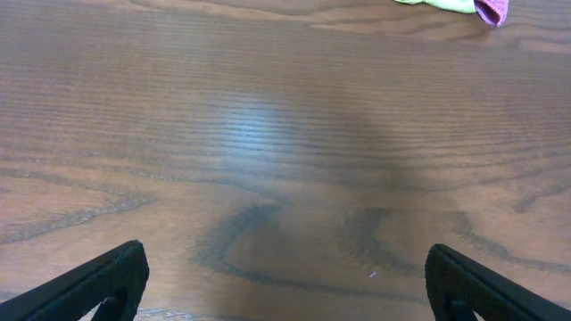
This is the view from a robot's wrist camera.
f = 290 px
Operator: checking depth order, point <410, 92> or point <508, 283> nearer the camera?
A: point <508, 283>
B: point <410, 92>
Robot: A: point <508, 283>
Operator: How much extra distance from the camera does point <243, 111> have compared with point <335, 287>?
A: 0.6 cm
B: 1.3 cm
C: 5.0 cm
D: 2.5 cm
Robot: C: 5.0 cm
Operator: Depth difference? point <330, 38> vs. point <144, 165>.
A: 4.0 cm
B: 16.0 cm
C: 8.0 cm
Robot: C: 8.0 cm
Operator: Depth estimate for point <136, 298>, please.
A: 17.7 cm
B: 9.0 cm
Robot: B: 9.0 cm
